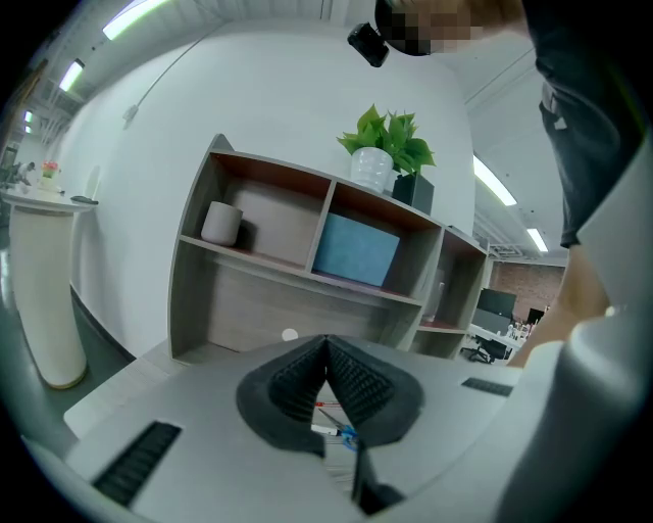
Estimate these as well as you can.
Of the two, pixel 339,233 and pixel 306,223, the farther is pixel 306,223.
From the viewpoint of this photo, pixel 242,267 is 40.4 cm away.
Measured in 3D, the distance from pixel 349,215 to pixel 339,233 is 10.3 cm.
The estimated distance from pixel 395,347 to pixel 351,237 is 34.1 cm.
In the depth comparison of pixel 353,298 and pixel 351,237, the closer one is pixel 351,237.
